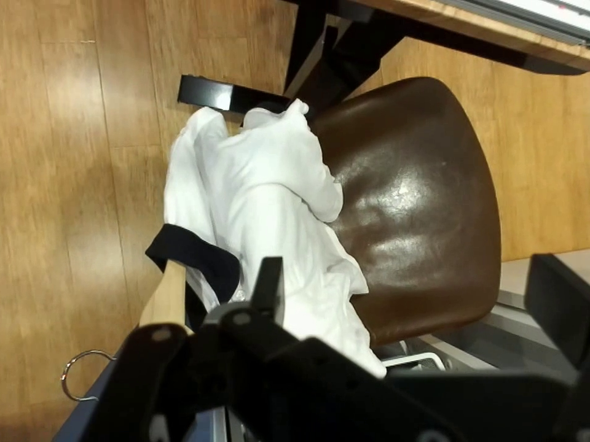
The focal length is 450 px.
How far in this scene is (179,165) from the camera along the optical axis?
1.789 ft

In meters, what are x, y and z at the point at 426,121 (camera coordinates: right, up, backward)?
(0.280, 0.212, -0.948)

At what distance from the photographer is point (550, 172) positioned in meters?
1.56

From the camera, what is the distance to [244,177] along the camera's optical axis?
0.49 meters

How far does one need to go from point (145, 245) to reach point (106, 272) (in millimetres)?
126

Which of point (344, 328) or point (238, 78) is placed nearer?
point (344, 328)

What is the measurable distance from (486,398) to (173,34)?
141.6 centimetres

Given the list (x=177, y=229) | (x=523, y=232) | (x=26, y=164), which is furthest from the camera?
(x=523, y=232)

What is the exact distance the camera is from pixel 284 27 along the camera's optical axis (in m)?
1.39

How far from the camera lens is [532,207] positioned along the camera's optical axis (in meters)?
1.55

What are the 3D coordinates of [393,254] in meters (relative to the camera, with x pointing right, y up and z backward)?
(0.211, -0.072, -0.956)

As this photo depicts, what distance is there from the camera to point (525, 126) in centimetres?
153.9

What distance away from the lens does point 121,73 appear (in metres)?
1.30

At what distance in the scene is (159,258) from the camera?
50.8 centimetres

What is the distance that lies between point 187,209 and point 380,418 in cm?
46.9

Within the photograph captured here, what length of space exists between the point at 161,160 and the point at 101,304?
1.420ft

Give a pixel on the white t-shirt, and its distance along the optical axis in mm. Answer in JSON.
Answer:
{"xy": [272, 196], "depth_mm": 501}

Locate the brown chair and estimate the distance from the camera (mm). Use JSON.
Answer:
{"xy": [414, 209], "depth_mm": 959}

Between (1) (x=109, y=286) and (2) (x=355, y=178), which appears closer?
(2) (x=355, y=178)
